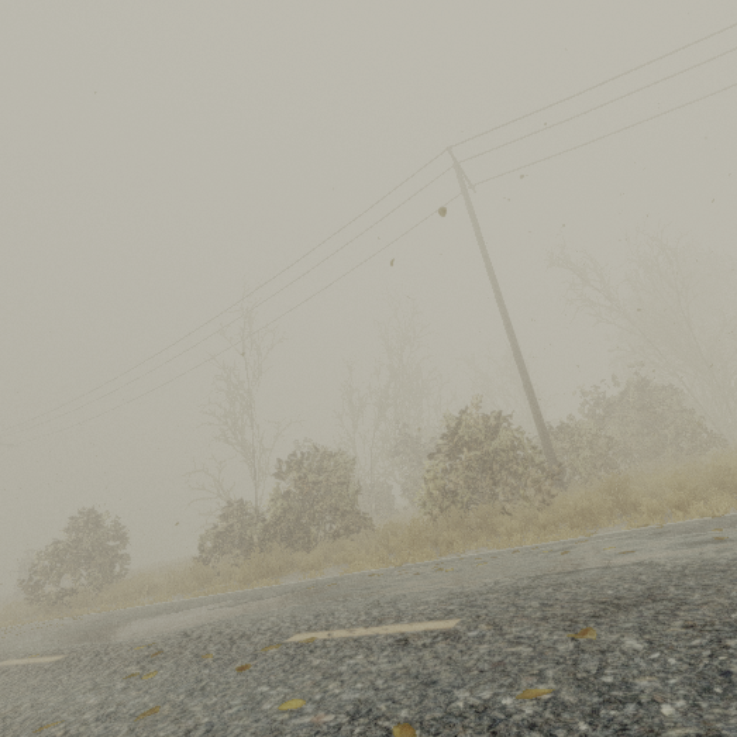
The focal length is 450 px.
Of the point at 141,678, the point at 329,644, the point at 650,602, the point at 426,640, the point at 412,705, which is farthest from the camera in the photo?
the point at 141,678

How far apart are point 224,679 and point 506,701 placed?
2.09 meters

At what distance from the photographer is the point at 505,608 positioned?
3.20 metres

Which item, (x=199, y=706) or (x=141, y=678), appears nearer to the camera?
(x=199, y=706)

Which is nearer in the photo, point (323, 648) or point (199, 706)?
point (199, 706)

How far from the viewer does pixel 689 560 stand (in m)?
3.31

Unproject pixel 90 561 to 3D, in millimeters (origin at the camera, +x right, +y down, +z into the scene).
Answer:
(-10223, 7190, 17301)

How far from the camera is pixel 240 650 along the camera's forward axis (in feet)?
12.5

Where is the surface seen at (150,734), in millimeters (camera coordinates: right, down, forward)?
(-1170, 1982, 2540)

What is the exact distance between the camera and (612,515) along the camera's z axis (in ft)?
26.0

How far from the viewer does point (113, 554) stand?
18.1 meters

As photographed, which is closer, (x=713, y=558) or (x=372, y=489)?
(x=713, y=558)

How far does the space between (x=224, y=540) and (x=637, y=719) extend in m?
16.1

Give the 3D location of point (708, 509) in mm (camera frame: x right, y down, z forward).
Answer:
(4927, 2062, 6425)

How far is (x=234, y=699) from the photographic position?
2.74 metres

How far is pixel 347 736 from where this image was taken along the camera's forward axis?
1984 mm

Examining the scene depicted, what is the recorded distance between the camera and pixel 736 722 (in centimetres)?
144

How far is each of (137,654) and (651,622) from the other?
4614 mm

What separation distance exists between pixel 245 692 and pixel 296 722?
0.74m

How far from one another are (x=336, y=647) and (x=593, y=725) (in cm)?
205

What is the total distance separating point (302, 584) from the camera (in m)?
7.52

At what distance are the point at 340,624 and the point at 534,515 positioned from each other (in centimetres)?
690

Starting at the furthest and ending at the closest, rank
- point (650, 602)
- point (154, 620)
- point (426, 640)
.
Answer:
point (154, 620) → point (426, 640) → point (650, 602)
